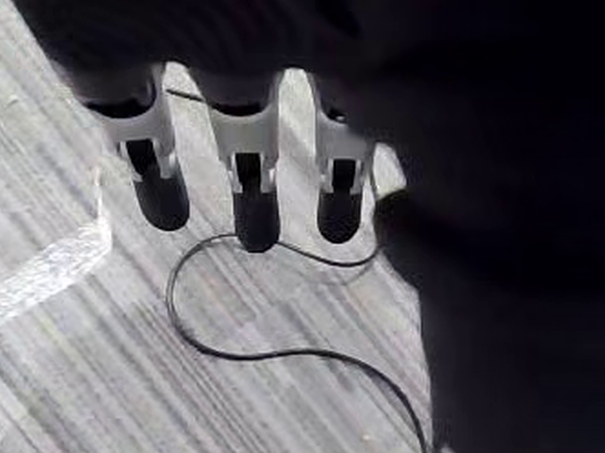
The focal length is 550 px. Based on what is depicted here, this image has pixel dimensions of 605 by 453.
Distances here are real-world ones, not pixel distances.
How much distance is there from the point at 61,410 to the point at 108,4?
58.0cm

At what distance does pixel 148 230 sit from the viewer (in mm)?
676

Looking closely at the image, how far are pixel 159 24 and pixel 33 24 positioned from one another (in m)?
0.023

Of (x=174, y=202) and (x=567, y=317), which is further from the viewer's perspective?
(x=174, y=202)

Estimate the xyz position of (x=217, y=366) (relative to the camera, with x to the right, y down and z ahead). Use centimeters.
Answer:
(-10.0, 16.6, 63.3)

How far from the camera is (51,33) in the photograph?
0.083m

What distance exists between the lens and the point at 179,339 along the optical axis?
2.070 feet

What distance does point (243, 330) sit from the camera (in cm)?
66.4

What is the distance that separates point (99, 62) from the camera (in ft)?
0.294

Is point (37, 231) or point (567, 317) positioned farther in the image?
point (37, 231)

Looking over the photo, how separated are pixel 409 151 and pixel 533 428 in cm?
2.7

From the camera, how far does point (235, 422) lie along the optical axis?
61.3 cm

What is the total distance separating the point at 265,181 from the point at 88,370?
48.9 cm

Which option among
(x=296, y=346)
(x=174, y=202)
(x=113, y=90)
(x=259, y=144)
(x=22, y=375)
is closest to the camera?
(x=113, y=90)

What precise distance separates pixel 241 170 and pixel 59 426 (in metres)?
0.496

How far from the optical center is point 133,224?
67.3 cm

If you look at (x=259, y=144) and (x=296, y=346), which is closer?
(x=259, y=144)

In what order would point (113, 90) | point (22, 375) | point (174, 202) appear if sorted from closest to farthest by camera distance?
point (113, 90)
point (174, 202)
point (22, 375)

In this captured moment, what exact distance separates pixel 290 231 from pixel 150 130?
1.963 ft

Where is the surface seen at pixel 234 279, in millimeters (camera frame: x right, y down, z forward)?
(-85, 68, 689)

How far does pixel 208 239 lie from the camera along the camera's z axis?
0.700 meters

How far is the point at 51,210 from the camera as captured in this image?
64.7cm

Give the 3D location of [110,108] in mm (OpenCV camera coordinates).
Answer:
(-44, -26, 134)
